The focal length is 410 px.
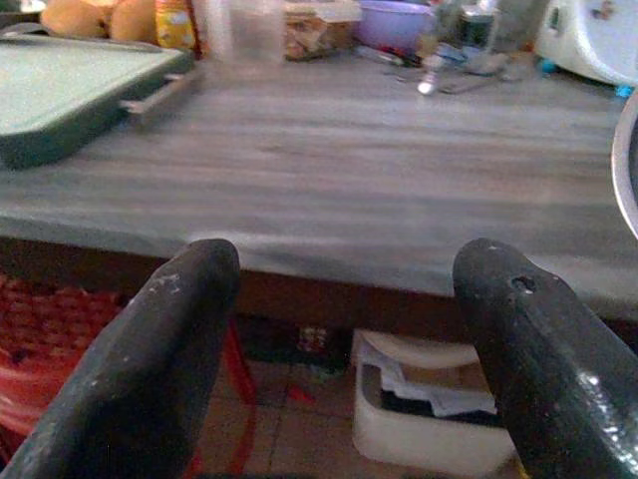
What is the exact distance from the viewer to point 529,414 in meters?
0.066

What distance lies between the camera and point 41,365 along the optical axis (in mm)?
442

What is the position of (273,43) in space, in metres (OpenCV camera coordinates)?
(-0.063, -0.241, 0.499)

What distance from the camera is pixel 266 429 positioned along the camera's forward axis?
85.6cm

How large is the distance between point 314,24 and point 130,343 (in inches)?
21.59

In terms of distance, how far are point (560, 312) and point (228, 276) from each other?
66 mm

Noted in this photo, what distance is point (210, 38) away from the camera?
0.458 m

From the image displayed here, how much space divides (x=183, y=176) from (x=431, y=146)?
18.2 cm

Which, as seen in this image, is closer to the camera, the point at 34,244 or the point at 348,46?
the point at 34,244

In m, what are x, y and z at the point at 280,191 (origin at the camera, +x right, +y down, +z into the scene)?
(-0.026, -0.028, 0.243)

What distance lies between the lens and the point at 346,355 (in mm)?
930

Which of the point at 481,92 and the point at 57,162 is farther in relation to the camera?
the point at 481,92

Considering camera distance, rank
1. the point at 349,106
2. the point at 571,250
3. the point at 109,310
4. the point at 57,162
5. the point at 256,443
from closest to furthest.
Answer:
the point at 571,250 < the point at 57,162 < the point at 349,106 < the point at 109,310 < the point at 256,443

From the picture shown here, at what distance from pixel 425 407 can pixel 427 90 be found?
1.775 feet

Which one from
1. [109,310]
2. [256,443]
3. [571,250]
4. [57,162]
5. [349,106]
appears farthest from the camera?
[256,443]

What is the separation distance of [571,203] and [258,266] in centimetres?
19.4

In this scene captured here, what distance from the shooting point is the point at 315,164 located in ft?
0.907

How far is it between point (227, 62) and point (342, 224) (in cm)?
35.0

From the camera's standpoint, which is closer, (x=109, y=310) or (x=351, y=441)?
(x=109, y=310)

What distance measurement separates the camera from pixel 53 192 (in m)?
0.233

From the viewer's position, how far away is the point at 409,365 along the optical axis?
0.705 meters

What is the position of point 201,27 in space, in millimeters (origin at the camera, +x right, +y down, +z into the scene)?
(-142, -244, 467)

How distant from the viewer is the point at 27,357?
447 millimetres
